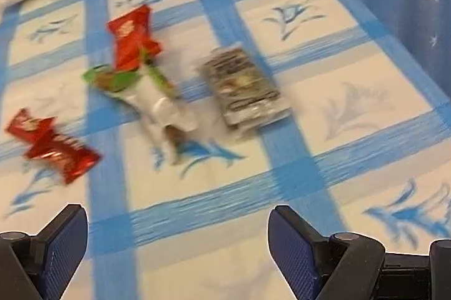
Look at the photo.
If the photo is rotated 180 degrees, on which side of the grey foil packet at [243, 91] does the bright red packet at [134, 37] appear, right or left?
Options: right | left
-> right
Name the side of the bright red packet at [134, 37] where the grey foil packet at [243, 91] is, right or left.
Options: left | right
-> right
